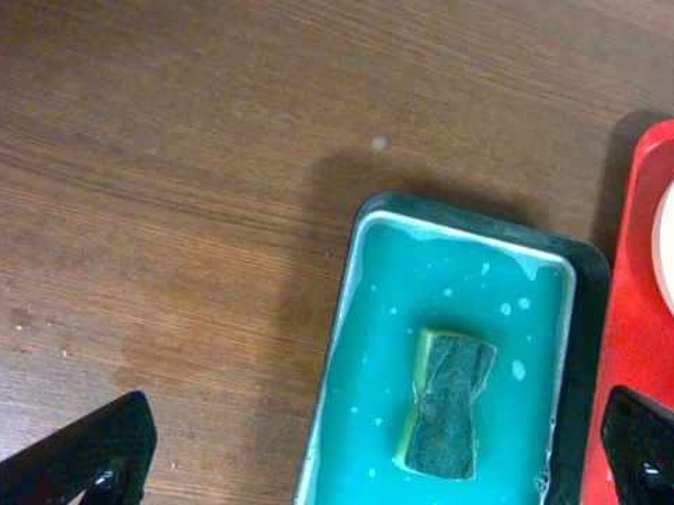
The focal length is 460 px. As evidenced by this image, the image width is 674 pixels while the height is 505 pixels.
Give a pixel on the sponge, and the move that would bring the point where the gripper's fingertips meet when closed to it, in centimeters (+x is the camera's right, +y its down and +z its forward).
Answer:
(448, 401), offset (6.7, 6.7, 20.8)

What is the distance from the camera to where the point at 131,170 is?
12.82 inches

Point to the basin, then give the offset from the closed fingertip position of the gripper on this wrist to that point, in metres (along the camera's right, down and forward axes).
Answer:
[367, 364], offset (0.013, 0.042, 0.217)

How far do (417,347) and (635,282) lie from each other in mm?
193

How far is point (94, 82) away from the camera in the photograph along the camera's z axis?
0.332m

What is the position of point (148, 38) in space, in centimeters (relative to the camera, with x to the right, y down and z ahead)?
(-13.5, -15.4, 34.0)

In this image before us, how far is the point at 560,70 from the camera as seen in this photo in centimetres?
37.3

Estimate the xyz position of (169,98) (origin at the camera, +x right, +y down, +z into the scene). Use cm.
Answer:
(-11.8, -10.9, 33.5)

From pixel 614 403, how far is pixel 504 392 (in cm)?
24.9

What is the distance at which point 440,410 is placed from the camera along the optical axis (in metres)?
0.301

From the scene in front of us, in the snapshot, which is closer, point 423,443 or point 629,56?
point 423,443

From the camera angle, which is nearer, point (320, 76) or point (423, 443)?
point (423, 443)

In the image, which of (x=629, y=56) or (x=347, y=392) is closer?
(x=347, y=392)

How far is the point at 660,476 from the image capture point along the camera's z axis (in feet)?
0.241

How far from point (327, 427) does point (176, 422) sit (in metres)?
0.098

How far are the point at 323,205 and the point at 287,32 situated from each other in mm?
137

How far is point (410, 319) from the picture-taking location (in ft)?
1.045

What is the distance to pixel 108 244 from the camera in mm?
317

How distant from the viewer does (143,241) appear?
1.049 feet
